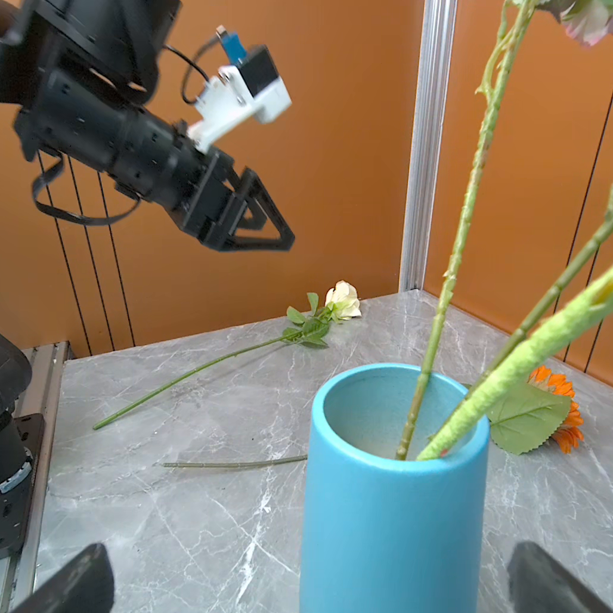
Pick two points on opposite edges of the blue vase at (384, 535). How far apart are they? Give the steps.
True span ≈ 7.2 cm
Edge pixels: (303, 530), (480, 542)
Apparent span = √((480 - 303)² + (542 - 530)²) = 177 px
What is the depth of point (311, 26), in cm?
67.7
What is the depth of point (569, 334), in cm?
9.2
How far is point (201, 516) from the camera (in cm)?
38.4
